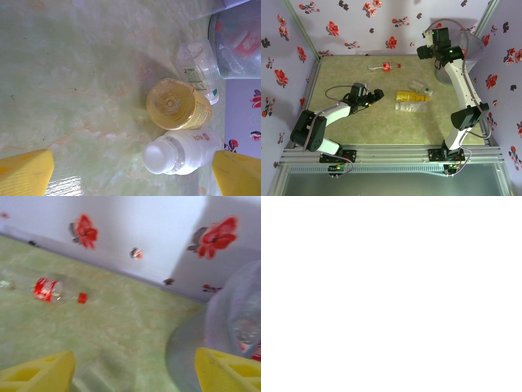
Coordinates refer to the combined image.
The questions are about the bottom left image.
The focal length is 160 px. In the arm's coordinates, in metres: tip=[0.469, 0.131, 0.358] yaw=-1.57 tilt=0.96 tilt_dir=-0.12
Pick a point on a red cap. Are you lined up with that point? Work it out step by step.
Red cap: pixel (82, 298)
Spot straight below the gripper: (112, 377)
Offset right in the picture ≈ -0.089 m
Offset up in the picture ≈ 0.190 m
Picture right, in the arm's axes = (cos(yaw), sin(yaw)) = (cos(-1.57), sin(-1.57)) = (0.001, -1.000)
Picture up, in the arm's axes = (-sin(yaw), cos(yaw)) = (1.000, 0.001)
Move = offset right * picture right + offset up * picture up = -0.089 * (0.001, -1.000) + 0.190 * (1.000, 0.001) = (0.190, 0.089) m
New position = tip + move = (0.469, 0.131) + (0.190, 0.089) = (0.659, 0.220) m
Length of the move = sqrt(0.190^2 + 0.089^2) = 0.210 m
Lined up (within 0.02 m)? 0.210 >= 0.02, so no
